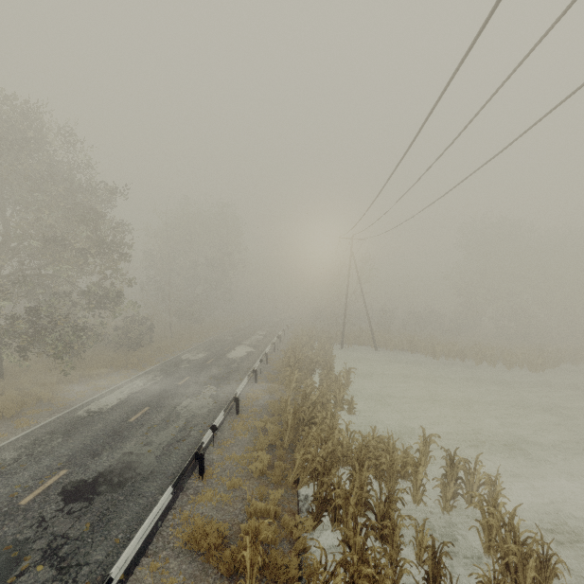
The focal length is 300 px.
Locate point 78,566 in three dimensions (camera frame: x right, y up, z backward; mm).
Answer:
(-4579, -5887, -6391)

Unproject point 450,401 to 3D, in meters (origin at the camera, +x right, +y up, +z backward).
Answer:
(10.06, -7.03, -19.16)

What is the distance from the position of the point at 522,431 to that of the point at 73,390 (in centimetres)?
2439

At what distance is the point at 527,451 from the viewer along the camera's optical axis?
13.2 metres

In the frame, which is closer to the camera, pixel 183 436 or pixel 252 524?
pixel 252 524

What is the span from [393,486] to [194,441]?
742 cm

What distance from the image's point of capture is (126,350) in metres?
26.7

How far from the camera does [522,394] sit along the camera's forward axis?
20710 mm

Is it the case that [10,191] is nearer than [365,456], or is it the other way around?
[365,456]

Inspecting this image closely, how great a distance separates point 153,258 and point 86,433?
32.7 m

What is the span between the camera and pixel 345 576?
18.0 feet

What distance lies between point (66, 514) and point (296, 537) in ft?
19.6

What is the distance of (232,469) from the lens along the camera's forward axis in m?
10.3

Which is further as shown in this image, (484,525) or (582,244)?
(582,244)

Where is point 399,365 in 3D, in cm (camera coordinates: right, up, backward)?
(983, -679, -2749)

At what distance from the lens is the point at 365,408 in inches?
697

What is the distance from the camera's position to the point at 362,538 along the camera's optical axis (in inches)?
253

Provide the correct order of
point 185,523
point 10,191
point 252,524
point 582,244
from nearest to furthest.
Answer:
point 252,524
point 185,523
point 10,191
point 582,244

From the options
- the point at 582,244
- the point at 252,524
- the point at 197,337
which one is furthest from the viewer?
the point at 582,244

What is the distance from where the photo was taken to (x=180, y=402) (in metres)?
15.4
